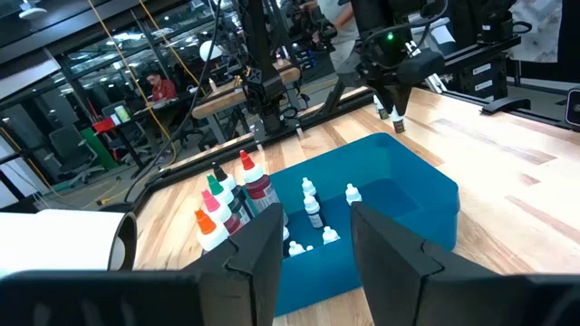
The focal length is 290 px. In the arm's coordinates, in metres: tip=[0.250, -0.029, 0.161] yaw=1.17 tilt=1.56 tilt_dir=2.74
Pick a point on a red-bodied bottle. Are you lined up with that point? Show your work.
Red-bodied bottle: pixel (263, 194)
Where the gripper would land if it went straight down: below the image
Offset right in the image ≈ -0.086 m
Offset up in the image ≈ 0.255 m
Image right, in the arm's axes = (cos(yaw), sin(yaw)) = (cos(1.17), sin(1.17)) = (0.390, 0.921)
Image up, in the arm's axes = (-sin(yaw), cos(yaw)) = (-0.921, 0.390)
Move = offset right × image right + offset up × image up = -0.086 × (0.390, 0.921) + 0.255 × (-0.921, 0.390) = (-0.268, 0.020) m
Goal = tip + move = (0.250, -0.029) + (-0.268, 0.020) = (-0.018, -0.009) m
Length of the move = √((-0.268)² + 0.020²) = 0.269 m
Lined up (within 0.02 m)? 0.269 ≥ 0.02, so no
